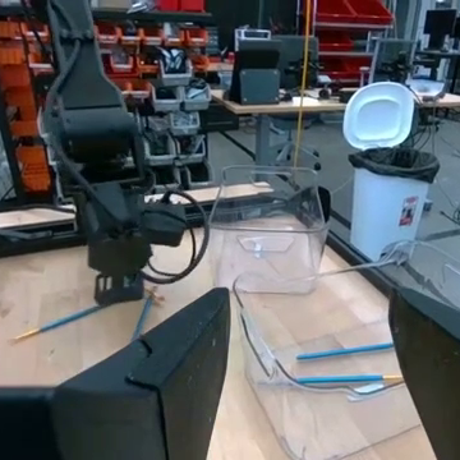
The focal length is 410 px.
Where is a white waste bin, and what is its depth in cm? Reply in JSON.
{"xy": [390, 187], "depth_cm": 208.0}
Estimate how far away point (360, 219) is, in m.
2.267
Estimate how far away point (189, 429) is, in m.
0.072
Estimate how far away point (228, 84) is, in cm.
248.8
